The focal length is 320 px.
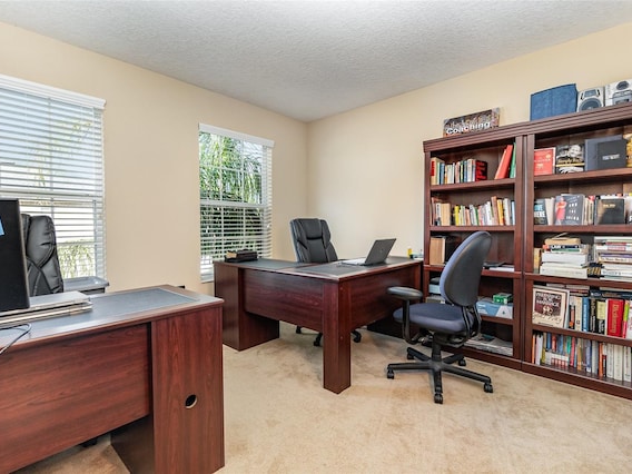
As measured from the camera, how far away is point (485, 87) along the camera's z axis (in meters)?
2.90

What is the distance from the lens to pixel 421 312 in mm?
2268

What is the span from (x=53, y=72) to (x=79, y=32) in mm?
378

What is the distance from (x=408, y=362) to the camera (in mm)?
2456

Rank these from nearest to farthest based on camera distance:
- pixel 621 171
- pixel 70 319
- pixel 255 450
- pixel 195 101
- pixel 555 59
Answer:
1. pixel 70 319
2. pixel 255 450
3. pixel 621 171
4. pixel 555 59
5. pixel 195 101

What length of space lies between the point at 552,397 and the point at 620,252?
3.52 feet

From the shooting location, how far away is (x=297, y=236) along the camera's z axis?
3.22 metres

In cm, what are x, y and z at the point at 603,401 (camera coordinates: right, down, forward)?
(184, 105, 200)

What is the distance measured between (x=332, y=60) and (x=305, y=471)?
2.91 m

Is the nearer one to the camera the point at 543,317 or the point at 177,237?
the point at 543,317

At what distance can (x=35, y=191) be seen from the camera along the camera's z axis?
2.41 meters

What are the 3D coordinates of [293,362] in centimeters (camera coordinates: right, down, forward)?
(-18, 103, 261)

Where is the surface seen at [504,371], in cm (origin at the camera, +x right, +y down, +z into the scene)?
(146, 104, 244)

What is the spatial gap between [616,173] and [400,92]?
2.06m

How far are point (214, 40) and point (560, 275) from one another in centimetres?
312

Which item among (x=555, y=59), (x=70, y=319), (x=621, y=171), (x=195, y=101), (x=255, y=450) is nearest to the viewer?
(x=70, y=319)

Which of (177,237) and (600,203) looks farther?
(177,237)

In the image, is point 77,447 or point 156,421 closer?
point 156,421

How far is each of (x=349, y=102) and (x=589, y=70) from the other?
217 cm

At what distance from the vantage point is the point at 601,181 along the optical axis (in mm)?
2357

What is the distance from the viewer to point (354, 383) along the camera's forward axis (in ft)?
7.39

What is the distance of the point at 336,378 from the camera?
2119mm

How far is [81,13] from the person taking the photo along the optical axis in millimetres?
2159
